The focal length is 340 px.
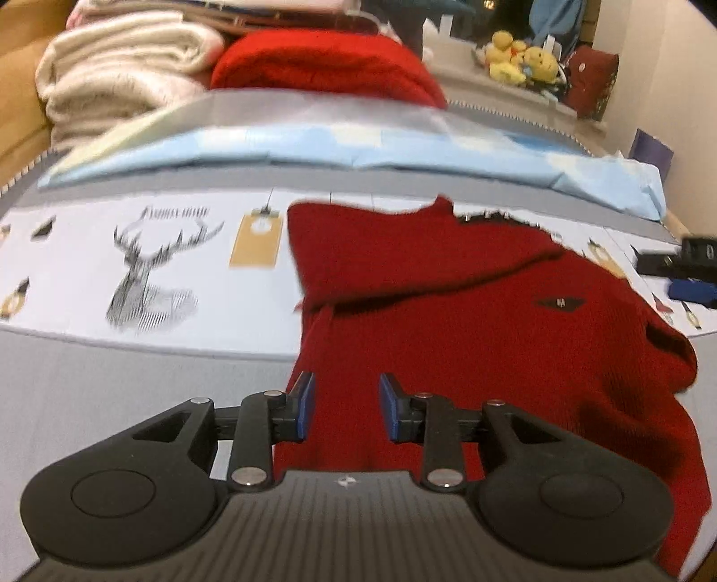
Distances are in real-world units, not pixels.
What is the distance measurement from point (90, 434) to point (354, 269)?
1.200ft

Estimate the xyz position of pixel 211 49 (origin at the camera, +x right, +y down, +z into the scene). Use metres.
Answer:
(-0.345, -0.629, 0.611)

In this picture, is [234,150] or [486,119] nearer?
[234,150]

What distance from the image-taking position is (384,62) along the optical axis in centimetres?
62.1

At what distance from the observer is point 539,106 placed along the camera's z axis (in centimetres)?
111.7

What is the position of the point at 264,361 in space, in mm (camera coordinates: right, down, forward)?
(-88, 64, 336)

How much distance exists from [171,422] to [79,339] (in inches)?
14.71

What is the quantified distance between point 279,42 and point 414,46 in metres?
0.42

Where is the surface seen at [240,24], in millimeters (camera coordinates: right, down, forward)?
(-280, -711, 610)

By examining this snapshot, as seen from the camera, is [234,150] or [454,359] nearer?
[454,359]

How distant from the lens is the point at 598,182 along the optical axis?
73.9cm

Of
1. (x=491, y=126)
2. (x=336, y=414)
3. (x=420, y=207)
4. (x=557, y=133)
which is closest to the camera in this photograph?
(x=336, y=414)

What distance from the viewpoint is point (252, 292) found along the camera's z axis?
1.306 ft

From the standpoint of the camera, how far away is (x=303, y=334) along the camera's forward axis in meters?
0.36

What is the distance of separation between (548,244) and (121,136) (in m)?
0.92

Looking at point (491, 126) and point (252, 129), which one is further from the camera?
point (491, 126)

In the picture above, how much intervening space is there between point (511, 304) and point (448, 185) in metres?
0.33

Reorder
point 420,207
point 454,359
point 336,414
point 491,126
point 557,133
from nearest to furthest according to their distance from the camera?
point 336,414 → point 454,359 → point 420,207 → point 491,126 → point 557,133

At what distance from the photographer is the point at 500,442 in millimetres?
72

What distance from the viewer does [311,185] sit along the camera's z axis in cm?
57.9

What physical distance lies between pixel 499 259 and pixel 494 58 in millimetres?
1261

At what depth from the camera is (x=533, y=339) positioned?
365mm

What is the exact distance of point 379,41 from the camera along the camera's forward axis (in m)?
0.66
